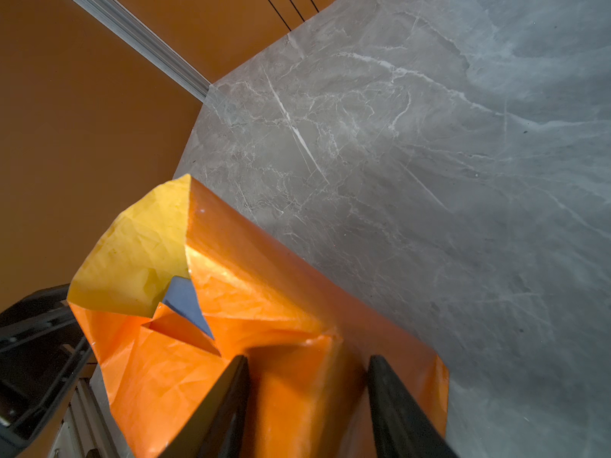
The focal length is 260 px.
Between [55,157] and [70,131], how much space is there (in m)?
0.06

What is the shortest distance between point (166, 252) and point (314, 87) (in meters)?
0.32

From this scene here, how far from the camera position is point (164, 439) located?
111 millimetres

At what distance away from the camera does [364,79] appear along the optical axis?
31.0cm

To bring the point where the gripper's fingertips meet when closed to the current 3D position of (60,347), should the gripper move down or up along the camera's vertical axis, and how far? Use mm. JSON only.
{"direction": "down", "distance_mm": 24}

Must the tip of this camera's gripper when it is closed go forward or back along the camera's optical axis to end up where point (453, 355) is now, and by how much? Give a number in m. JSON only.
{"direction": "forward", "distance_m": 0.069}

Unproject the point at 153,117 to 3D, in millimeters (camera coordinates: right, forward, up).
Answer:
(-380, 640, 259)

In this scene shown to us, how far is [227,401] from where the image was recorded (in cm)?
7.4

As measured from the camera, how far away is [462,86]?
224mm

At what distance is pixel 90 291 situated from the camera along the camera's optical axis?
14.2 cm

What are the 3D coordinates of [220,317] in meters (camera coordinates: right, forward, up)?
(-0.031, 0.094, -0.030)

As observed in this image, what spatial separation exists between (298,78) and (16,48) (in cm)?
54.4

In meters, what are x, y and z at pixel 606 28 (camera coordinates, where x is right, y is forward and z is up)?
(0.206, 0.171, 0.127)

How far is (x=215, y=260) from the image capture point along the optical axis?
0.09 meters

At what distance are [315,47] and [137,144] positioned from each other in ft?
1.56

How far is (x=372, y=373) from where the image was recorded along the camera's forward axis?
0.283 ft

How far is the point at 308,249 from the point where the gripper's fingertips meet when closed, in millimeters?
180

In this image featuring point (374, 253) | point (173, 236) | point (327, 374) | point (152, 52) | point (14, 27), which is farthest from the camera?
point (152, 52)

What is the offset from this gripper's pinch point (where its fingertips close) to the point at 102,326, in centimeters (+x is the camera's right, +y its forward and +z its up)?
(-11.4, 4.9, -0.2)

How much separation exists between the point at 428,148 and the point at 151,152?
0.65m

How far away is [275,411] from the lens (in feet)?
0.26

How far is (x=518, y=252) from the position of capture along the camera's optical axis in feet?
0.53

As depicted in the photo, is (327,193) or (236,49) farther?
(236,49)

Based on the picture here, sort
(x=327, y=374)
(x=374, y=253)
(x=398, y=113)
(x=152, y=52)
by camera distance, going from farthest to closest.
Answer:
(x=152, y=52) → (x=398, y=113) → (x=374, y=253) → (x=327, y=374)

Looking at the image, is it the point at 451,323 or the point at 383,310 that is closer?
the point at 451,323

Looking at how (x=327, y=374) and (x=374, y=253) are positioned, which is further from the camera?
(x=374, y=253)
